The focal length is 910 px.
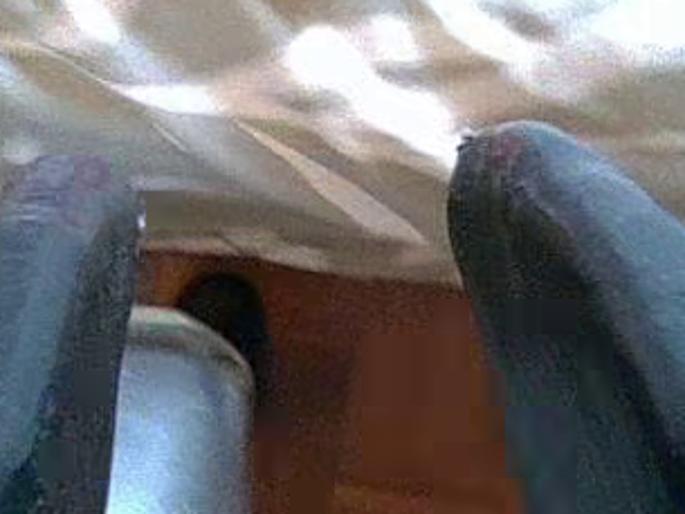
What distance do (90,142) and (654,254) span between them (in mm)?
229

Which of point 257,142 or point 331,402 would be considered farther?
point 331,402

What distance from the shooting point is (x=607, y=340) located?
0.223 feet

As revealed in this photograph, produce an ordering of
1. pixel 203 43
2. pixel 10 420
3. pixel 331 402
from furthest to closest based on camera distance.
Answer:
pixel 331 402, pixel 203 43, pixel 10 420

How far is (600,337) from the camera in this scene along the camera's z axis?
6.9cm

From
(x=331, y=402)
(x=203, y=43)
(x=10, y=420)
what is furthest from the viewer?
(x=331, y=402)

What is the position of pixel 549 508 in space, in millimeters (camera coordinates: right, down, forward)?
(18, 22, 80)

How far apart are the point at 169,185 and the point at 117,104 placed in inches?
1.35

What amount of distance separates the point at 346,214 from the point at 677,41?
4.34 inches

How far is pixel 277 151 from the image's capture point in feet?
0.903

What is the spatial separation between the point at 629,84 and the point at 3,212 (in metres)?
0.220

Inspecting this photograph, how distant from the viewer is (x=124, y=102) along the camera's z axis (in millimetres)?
263

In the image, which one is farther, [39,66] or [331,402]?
[331,402]

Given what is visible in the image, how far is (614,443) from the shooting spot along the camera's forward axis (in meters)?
0.067

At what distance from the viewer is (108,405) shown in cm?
8.0

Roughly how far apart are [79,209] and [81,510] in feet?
0.083

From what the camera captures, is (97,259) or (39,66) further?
(39,66)

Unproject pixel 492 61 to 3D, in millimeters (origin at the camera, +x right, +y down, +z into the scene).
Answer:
(42, -55, 258)

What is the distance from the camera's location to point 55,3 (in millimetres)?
244

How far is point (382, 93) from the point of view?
26.3cm

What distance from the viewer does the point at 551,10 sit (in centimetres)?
25.1

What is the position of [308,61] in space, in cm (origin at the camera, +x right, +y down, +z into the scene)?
(-1.0, -5.5, 25.7)

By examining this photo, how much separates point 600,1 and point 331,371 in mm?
458
